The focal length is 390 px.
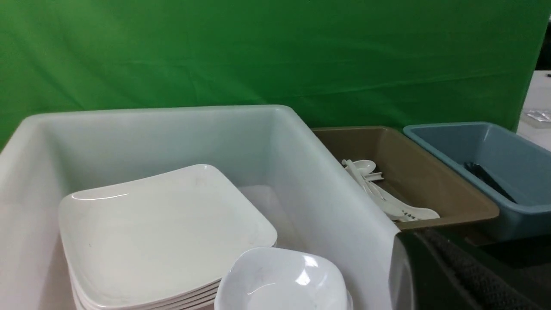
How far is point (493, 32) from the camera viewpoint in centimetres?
73.5

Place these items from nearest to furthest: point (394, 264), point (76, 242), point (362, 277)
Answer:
point (394, 264) < point (362, 277) < point (76, 242)

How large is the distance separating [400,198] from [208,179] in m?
0.341

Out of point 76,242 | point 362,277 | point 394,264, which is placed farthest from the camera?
point 76,242

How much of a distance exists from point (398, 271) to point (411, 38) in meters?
0.663

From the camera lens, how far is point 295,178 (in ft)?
1.893

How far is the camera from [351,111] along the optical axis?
73.2cm

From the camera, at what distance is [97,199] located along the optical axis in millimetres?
555

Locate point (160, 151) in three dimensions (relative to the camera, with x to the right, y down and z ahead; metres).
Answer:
(-0.184, -0.013, 0.615)

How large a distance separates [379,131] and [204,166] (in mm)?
343

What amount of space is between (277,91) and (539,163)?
20.02 inches

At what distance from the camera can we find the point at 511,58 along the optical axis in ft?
2.550

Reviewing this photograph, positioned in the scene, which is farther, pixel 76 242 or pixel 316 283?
pixel 76 242

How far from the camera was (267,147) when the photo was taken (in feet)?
2.172

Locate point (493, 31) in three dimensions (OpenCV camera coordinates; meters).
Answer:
(0.407, -0.241, 0.735)

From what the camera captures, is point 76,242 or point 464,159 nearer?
point 76,242

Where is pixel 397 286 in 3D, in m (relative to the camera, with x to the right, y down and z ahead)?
(0.034, 0.036, 0.111)

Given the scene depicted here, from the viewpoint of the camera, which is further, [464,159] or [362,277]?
[464,159]

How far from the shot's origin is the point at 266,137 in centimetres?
65.2

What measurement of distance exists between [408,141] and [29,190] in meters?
0.595

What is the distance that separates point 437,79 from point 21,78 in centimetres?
70.2

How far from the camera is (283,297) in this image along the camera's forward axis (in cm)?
41.5

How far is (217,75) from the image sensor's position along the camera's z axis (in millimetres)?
630
